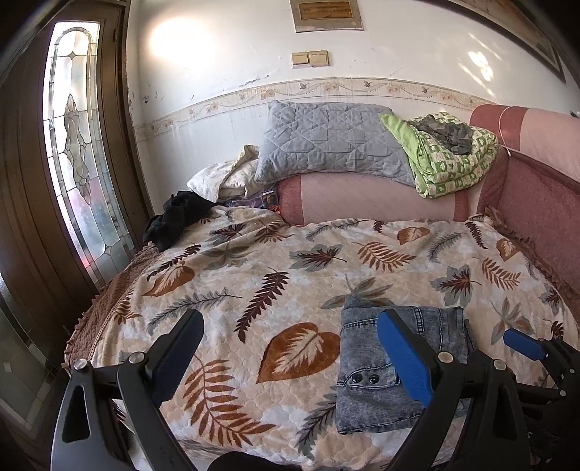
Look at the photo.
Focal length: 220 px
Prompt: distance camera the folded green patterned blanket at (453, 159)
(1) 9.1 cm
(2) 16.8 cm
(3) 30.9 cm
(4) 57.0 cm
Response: (4) 57.0 cm

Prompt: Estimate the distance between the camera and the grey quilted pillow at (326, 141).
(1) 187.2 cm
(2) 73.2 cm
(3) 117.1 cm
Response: (2) 73.2 cm

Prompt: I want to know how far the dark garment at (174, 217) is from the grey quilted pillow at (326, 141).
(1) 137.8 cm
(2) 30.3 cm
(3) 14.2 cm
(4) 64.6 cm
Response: (4) 64.6 cm

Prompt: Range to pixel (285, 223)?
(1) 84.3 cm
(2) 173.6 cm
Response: (1) 84.3 cm

